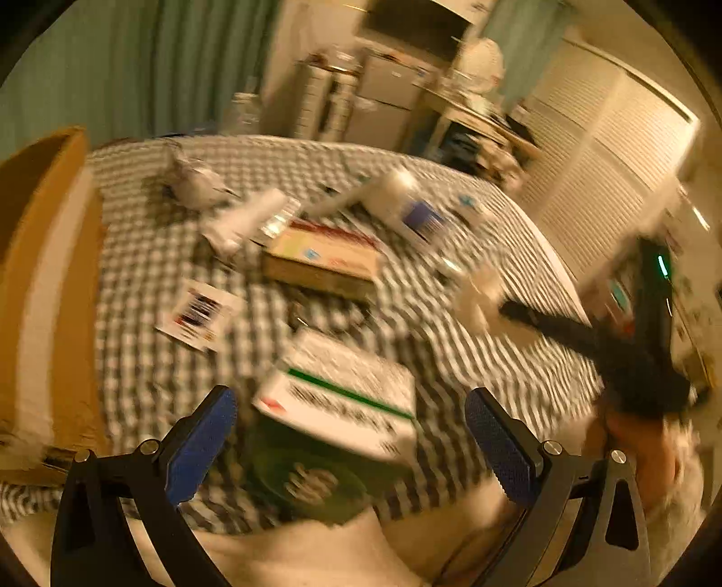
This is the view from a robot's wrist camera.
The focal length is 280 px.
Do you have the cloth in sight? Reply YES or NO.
YES
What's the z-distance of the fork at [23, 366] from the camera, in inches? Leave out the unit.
no fork in this image
